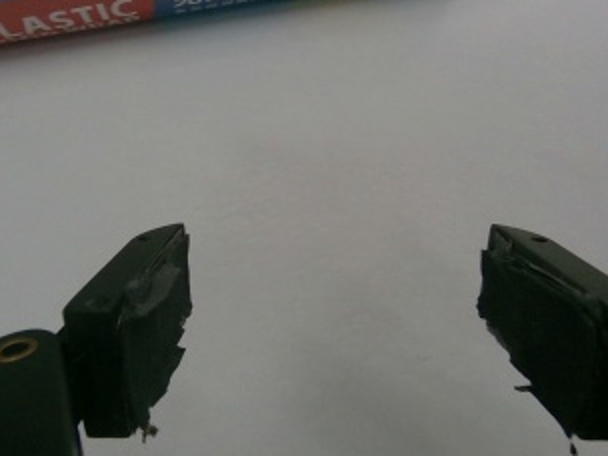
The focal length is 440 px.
* **distance from camera to the roll located at (125,11):** 23cm
* **camera depth of the spot at (583,145):** 21cm
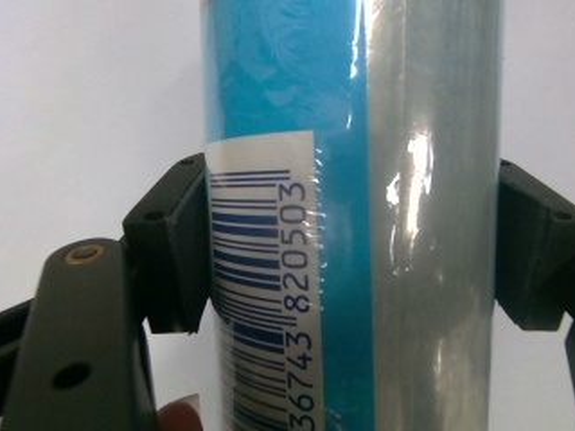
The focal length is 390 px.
* **distance from camera to the roll located at (362,216):** 7cm
* **camera depth of the barcode label located at (263,270):** 7cm
